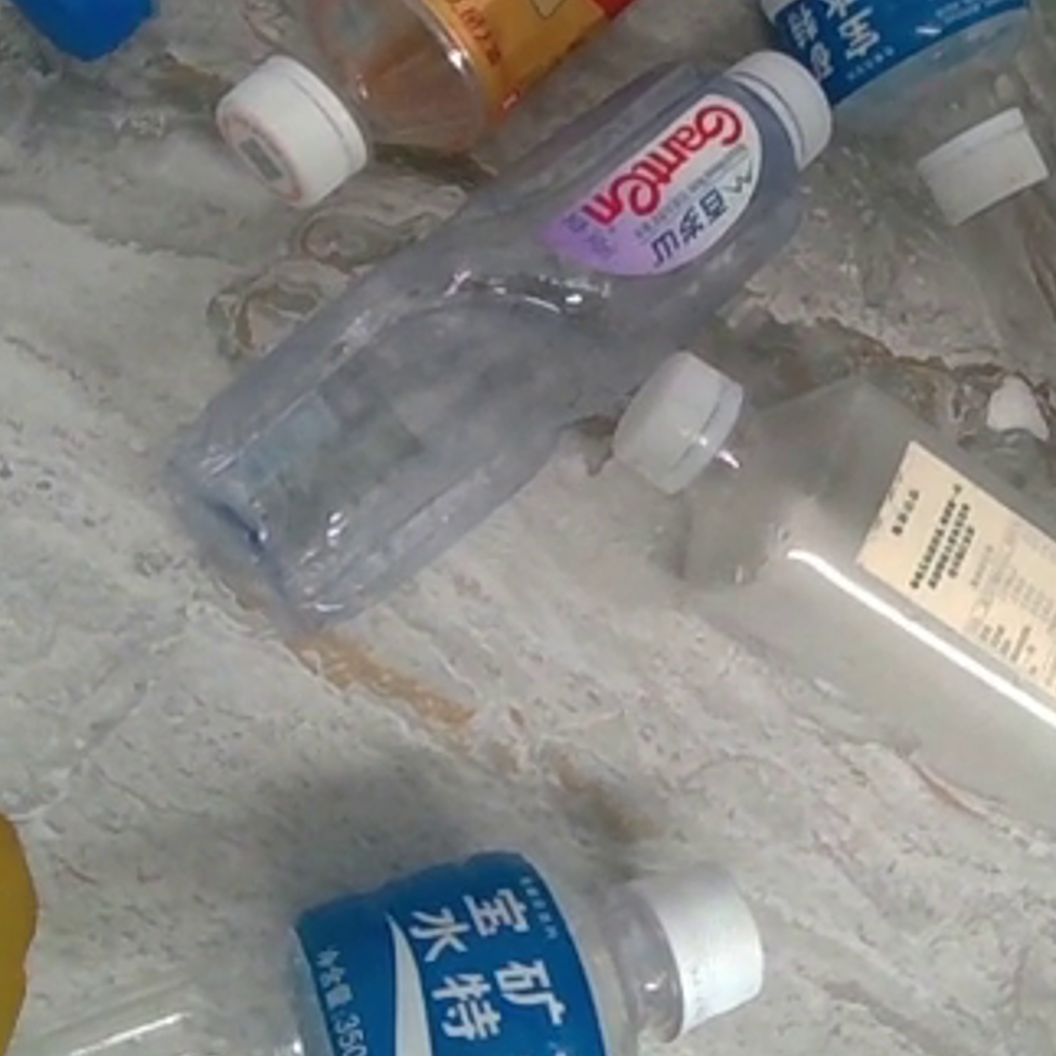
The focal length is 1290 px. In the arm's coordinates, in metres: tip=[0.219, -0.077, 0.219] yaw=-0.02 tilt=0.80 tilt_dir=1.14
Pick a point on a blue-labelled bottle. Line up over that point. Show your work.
Blue-labelled bottle: pixel (465, 1038)
Where the gripper would land: (299, 796)
Offset right in the picture ≈ 0.024 m
Offset up in the picture ≈ -0.040 m
Picture right, in the arm's axes = (cos(yaw), sin(yaw)) = (cos(-0.02), sin(-0.02)) = (1.000, -0.020)
Picture up, in the arm's axes = (-sin(yaw), cos(yaw)) = (0.020, 1.000)
Move = offset right × picture right + offset up × picture up = 0.024 × (1.000, -0.020) + (-0.040) × (0.020, 1.000) = (0.023, -0.040) m
Goal = tip + move = (0.219, -0.077) + (0.023, -0.040) = (0.242, -0.117) m
Length of the move = √(0.023² + (-0.040)²) = 0.046 m
Already lined up (within 0.02 m)? 0.046 ≥ 0.02, so no
